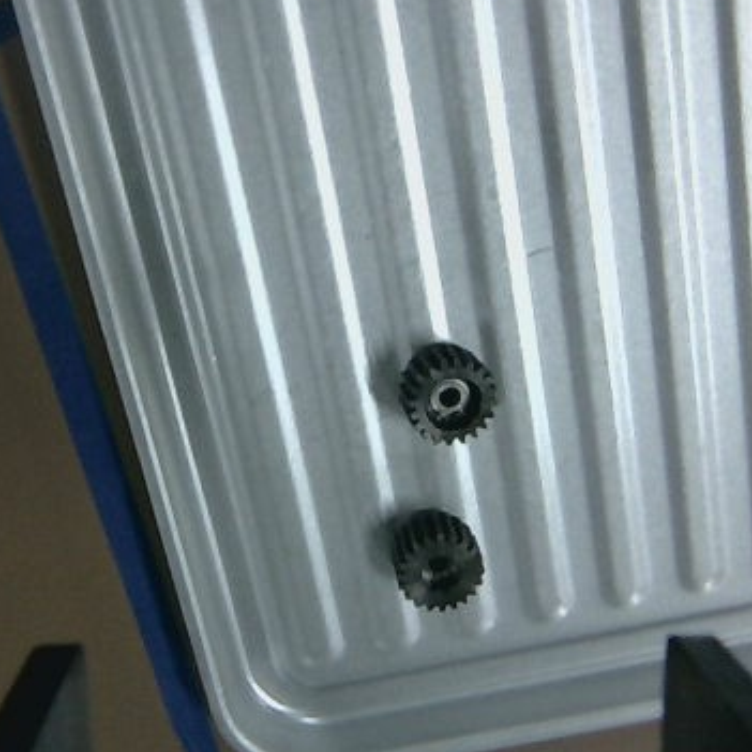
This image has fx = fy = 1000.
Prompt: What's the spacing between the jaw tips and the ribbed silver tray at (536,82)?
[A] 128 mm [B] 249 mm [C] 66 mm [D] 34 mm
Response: A

